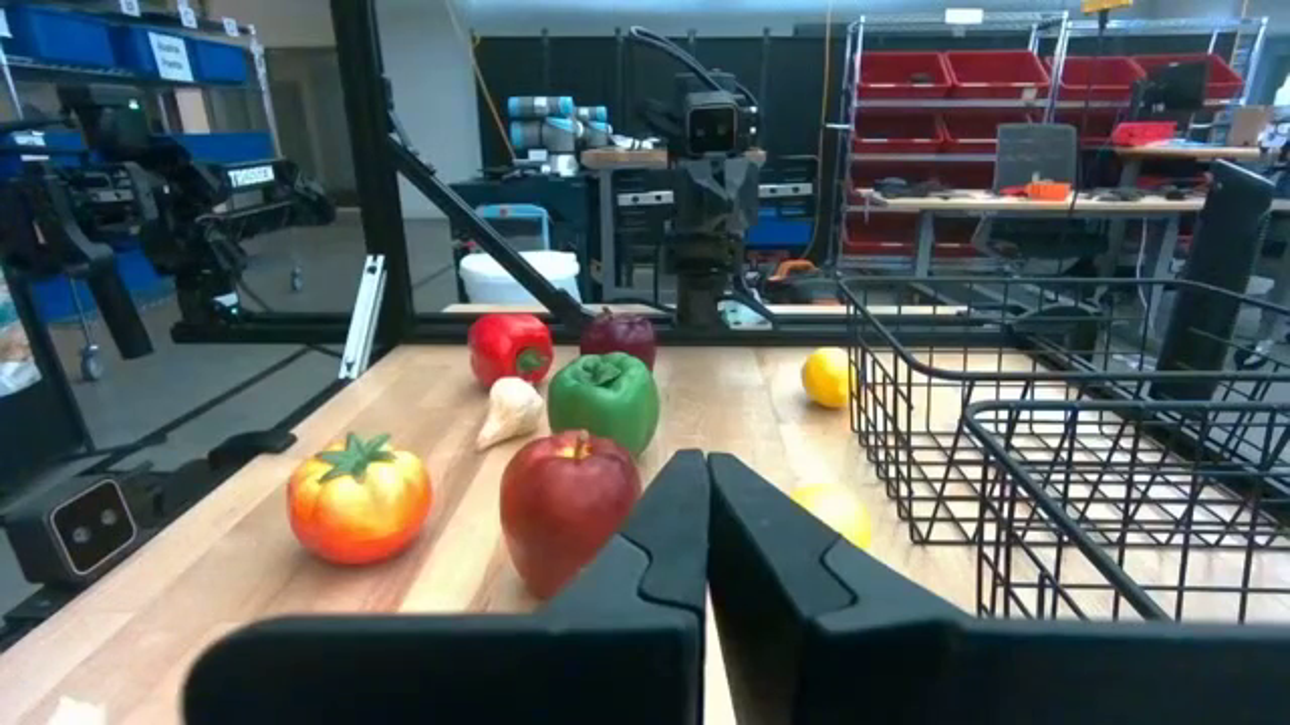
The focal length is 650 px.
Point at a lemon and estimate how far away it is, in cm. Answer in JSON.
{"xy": [835, 506], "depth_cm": 35.3}
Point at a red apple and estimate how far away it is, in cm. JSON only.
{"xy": [571, 480], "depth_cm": 32.3}
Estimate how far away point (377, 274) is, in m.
0.73
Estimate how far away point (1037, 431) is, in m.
0.55
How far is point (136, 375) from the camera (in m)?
3.10
